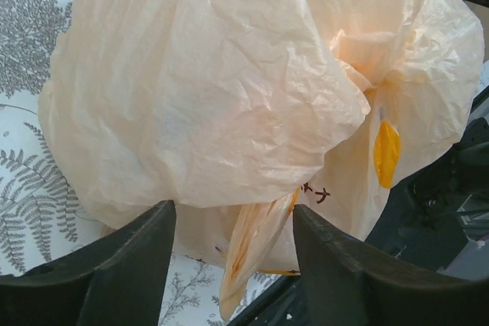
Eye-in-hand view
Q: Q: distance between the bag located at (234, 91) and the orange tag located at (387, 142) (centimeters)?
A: About 7.6 cm.
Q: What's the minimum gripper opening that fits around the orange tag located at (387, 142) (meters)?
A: About 0.011 m.
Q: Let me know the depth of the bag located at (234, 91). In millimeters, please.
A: About 126 mm.
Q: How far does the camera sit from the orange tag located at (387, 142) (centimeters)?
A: About 15.1 cm.
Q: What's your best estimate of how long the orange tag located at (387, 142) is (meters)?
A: About 0.029 m.
